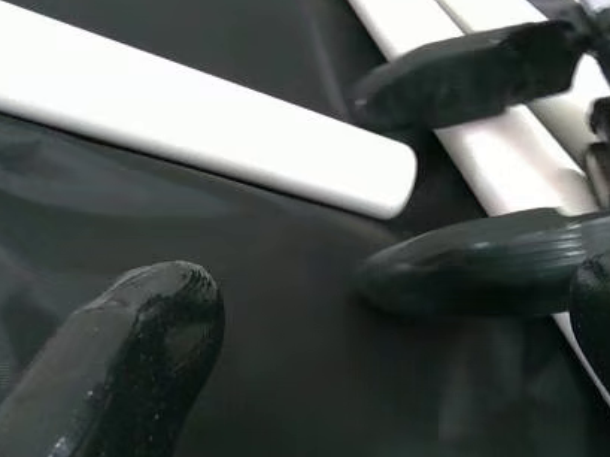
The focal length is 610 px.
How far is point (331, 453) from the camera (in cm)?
13.5
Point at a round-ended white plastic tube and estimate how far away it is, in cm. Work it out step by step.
Pixel: (149, 109)
Endpoints: (113, 143), (145, 53)
Span in the image = sqrt((145 - 113)**2 + (143 - 53)**2) = 96 px
Actual span ~ 2.4 cm
Depth = focal length * actual span / span in the image = 610 * 2.4 / 96 = 15.2 cm
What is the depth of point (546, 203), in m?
0.174
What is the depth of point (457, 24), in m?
0.233
